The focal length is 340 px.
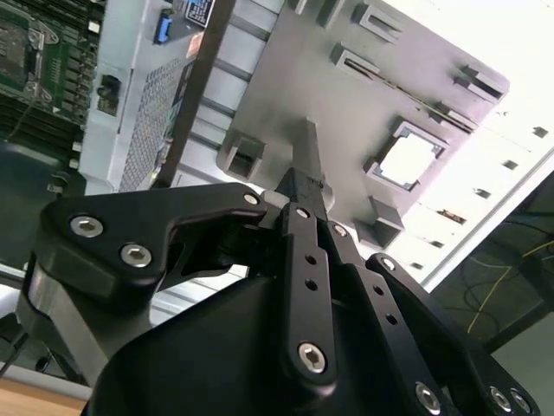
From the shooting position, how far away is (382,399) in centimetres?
6.8

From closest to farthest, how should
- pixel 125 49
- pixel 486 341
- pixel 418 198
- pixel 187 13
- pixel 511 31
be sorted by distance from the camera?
pixel 125 49 → pixel 187 13 → pixel 511 31 → pixel 418 198 → pixel 486 341

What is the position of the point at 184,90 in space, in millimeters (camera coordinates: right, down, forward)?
(-84, -106, 315)

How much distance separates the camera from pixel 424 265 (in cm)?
43.7

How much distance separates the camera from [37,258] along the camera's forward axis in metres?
0.072

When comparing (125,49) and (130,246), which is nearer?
(130,246)

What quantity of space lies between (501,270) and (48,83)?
5.587 ft

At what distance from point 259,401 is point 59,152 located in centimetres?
37.6

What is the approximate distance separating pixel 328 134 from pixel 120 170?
0.672 ft

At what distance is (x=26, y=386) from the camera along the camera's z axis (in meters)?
0.887

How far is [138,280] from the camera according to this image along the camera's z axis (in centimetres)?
6.8

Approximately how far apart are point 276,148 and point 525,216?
1.273m

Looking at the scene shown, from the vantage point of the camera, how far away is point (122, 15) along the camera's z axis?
14.9cm

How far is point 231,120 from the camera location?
34.6 cm

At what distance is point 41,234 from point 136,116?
0.469 ft

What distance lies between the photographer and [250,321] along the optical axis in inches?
2.99

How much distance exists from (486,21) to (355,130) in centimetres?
14.0

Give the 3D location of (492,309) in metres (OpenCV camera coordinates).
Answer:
(1.028, 0.495, 1.612)

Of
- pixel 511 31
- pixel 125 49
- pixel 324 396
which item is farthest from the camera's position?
pixel 511 31

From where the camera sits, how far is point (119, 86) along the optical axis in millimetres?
167

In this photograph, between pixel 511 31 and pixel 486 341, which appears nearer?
pixel 511 31

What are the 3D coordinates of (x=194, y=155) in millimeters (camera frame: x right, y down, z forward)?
(-87, -53, 368)

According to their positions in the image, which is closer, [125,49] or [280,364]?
[280,364]
